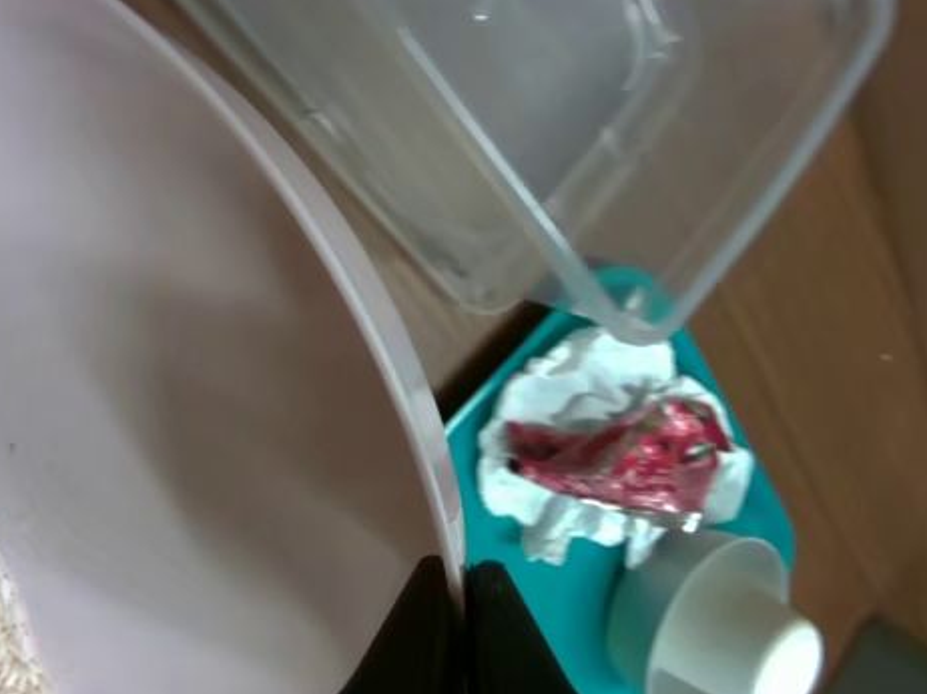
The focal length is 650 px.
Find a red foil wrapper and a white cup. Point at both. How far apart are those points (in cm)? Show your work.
Red foil wrapper: pixel (641, 466), depth ≈ 31.4 cm
White cup: pixel (711, 646), depth ≈ 33.8 cm
Offset across the image ≈ 10.8 cm
Depth offset = 33.8 - 31.4 = 2.4 cm
Straight-line distance = √(offset across the image² + depth offset²) = √(10.8² + 2.4²) = 11.1 cm
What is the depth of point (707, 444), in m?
0.346
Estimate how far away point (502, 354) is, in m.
0.313
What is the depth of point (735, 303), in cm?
40.0
